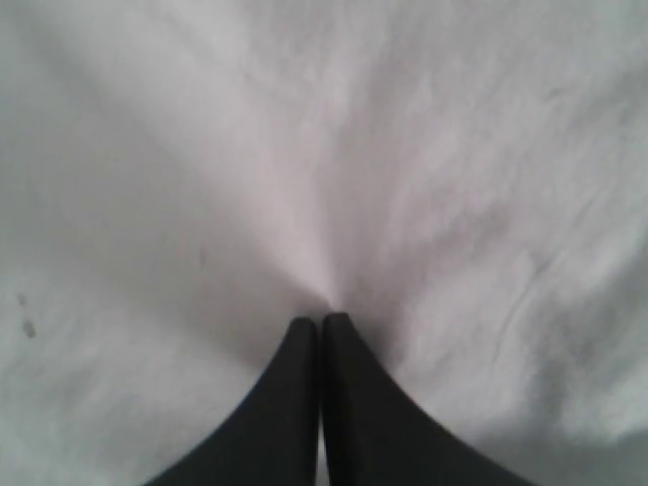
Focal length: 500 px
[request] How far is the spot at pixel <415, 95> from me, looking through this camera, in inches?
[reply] Around 4.0 in
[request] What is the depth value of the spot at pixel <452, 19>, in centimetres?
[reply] Around 9.6 cm
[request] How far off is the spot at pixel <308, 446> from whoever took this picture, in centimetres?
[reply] Around 6.8 cm
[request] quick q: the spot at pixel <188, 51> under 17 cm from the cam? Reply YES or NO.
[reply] YES
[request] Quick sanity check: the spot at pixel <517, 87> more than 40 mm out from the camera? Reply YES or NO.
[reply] YES
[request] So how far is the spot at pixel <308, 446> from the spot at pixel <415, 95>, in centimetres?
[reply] Around 6.9 cm
